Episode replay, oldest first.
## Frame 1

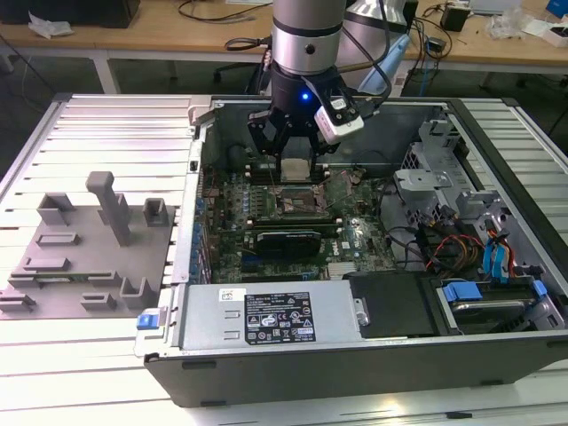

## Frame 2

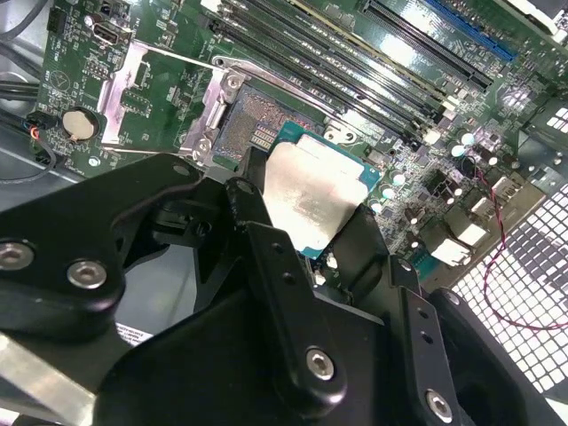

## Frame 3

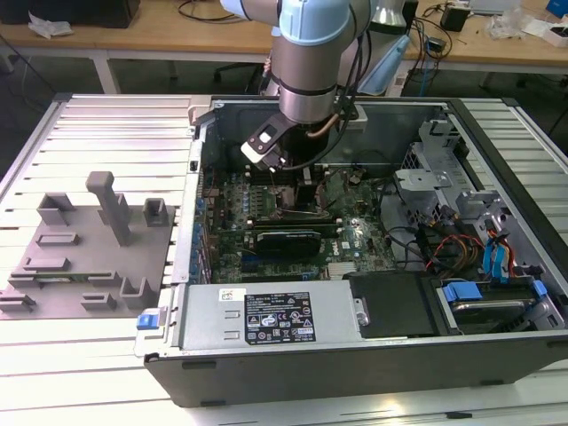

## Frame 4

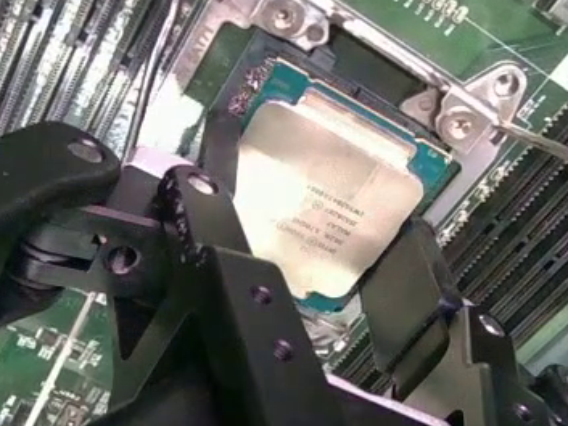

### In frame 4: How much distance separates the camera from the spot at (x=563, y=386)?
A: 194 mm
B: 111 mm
B

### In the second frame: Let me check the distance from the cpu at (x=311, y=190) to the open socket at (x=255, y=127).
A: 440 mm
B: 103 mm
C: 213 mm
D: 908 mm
B

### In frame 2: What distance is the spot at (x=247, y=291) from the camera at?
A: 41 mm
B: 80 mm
B

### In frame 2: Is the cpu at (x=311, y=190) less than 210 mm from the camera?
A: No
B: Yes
B

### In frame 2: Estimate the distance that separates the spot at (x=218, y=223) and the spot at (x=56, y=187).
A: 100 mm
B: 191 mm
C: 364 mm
B

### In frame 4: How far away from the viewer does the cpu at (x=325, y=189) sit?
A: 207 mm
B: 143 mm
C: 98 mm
B

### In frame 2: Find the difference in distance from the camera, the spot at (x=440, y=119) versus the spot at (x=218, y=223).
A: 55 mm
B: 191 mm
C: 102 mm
C

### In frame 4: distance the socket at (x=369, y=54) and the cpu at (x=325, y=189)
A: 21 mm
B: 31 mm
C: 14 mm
B

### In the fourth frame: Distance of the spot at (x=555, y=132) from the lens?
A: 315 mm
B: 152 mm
B

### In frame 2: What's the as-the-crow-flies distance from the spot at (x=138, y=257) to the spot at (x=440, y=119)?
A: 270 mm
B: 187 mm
B

